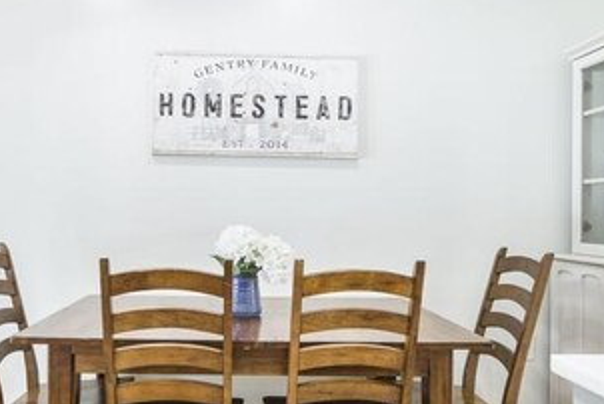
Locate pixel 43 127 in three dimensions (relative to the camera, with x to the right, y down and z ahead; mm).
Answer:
(-1293, -373, 3108)

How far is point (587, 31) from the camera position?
133 inches

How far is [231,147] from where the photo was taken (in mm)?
3167

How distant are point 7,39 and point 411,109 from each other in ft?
6.71

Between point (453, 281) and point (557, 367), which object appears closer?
point (557, 367)

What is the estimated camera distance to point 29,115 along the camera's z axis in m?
3.10

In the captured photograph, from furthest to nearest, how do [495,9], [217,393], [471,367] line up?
[495,9] → [471,367] → [217,393]

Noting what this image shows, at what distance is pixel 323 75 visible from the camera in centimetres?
323

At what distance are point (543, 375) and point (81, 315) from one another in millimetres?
2272

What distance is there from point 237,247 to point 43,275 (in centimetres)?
125

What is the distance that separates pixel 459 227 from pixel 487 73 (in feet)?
2.57

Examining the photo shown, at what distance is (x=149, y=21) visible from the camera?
317cm

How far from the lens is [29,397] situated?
2.48 metres

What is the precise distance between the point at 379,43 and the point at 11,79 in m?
1.85

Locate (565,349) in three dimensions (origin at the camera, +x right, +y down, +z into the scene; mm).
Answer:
(1191, 675, 3095)

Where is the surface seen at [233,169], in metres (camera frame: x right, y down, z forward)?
(-0.35, -0.16, 3.19)

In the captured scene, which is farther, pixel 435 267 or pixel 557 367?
pixel 435 267

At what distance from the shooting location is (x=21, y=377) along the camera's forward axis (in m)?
3.08

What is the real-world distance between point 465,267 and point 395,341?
3.94 feet

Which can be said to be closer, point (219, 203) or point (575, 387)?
point (575, 387)

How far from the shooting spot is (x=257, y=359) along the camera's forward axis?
82.7 inches

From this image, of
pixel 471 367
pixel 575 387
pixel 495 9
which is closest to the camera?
pixel 575 387

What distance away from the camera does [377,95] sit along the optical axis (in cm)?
328
